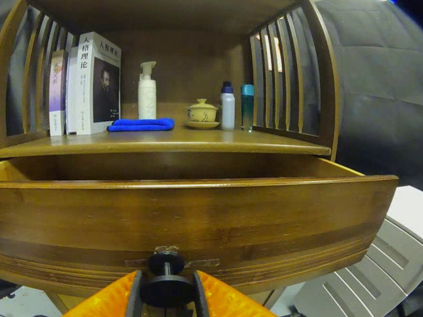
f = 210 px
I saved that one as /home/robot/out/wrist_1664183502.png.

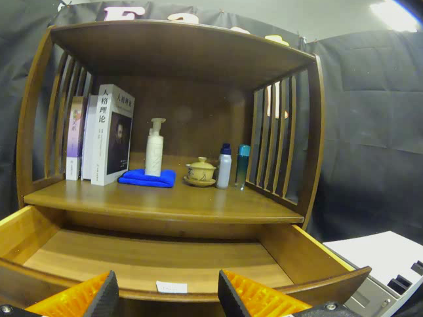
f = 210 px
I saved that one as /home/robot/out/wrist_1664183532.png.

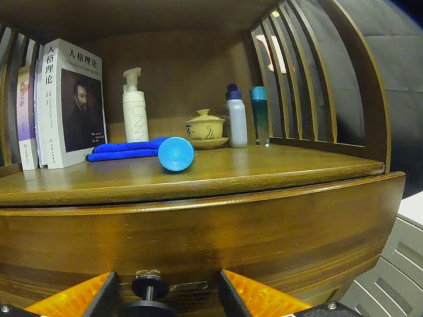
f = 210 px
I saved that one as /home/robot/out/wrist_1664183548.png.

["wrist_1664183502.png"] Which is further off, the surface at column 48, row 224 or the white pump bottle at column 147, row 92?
The white pump bottle at column 147, row 92

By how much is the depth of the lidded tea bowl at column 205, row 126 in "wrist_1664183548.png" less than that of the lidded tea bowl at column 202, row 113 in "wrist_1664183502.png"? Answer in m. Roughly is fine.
0.11 metres

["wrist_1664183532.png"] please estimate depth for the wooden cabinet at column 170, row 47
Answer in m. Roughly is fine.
About 0.41 metres

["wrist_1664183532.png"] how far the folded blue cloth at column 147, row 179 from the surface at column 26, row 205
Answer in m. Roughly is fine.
About 0.29 metres

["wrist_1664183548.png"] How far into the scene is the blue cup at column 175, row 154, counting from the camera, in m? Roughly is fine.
About 0.18 metres

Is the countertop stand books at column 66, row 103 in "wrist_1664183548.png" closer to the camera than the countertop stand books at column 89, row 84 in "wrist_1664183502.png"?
Yes

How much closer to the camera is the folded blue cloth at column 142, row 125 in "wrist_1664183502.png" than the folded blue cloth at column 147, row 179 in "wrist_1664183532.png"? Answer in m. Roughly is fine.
0.07 metres

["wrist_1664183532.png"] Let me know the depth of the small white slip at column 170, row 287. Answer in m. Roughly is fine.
About 0.27 metres

